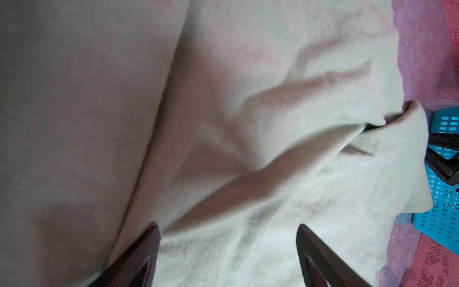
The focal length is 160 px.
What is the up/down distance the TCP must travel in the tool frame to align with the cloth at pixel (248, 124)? 4.6 cm up
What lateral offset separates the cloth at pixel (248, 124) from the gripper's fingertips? 1.7 cm to the right
